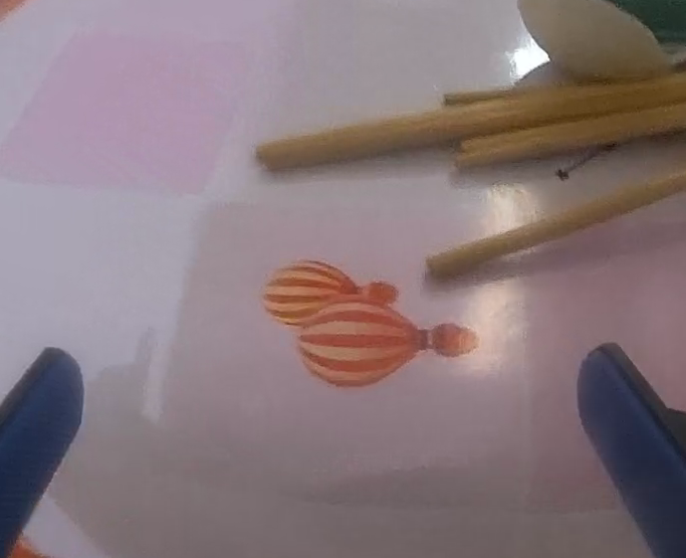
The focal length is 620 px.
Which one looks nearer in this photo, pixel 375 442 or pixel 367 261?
pixel 375 442

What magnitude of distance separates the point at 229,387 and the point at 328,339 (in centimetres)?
3.0

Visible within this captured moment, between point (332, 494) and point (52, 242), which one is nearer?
point (332, 494)

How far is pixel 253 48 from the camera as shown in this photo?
24.3 centimetres

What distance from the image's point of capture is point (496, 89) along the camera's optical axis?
0.217 m

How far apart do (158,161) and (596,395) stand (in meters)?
0.164

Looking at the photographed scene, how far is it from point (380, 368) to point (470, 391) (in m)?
0.025

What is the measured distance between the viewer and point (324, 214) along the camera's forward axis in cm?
19.3

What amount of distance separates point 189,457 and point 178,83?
0.151 metres

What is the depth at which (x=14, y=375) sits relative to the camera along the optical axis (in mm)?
164

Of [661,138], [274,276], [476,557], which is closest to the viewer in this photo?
[476,557]

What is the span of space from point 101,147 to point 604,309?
0.181 meters

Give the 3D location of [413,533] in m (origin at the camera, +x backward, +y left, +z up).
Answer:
(-0.141, -0.017, -0.062)

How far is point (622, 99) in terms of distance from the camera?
0.654ft

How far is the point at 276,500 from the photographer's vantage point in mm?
146

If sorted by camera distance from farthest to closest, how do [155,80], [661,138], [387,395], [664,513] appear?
[155,80], [661,138], [387,395], [664,513]

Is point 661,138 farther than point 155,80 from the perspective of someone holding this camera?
No

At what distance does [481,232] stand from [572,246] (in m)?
0.029

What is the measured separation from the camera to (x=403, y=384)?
16.0 centimetres

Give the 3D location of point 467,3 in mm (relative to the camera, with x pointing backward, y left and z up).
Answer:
(-258, -58, 124)

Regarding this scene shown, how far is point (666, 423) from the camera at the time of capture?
8.6cm

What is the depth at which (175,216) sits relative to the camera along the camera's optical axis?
0.195 m

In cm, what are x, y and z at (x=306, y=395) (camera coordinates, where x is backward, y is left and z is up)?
(-16.0, 0.9, -3.1)
